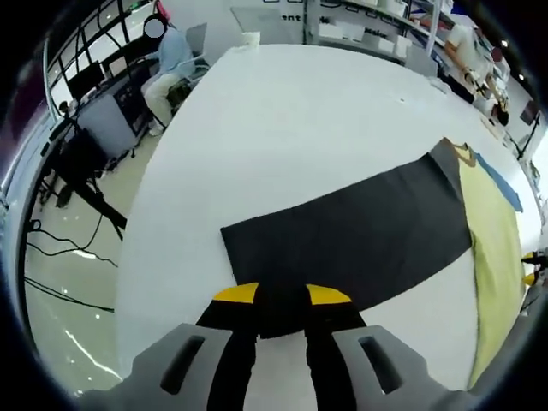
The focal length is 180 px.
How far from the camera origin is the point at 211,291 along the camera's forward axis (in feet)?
0.420

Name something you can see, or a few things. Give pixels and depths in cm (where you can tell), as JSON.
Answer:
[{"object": "white desk", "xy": [282, 128], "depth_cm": 22.5}, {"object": "floor", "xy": [60, 257]}]

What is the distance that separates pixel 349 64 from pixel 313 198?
56.9 centimetres

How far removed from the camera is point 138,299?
4.63 inches

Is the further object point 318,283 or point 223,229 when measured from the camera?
point 223,229

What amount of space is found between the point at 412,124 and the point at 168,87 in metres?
1.733

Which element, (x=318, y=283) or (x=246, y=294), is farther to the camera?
(x=318, y=283)

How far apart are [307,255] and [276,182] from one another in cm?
7.8

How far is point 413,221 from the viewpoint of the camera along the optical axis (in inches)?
6.08

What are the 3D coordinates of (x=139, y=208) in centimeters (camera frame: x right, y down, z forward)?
(-16.1, 0.4, 16.8)

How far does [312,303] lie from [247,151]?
0.174 meters

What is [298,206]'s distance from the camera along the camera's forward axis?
0.166 metres

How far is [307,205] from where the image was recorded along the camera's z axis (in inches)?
6.55

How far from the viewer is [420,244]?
0.463 feet

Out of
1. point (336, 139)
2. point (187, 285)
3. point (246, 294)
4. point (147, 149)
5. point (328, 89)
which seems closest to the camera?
point (246, 294)

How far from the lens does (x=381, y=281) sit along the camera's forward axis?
12.8cm

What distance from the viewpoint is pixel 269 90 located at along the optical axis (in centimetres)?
29.1

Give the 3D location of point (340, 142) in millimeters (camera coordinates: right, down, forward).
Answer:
(80, -79, 212)
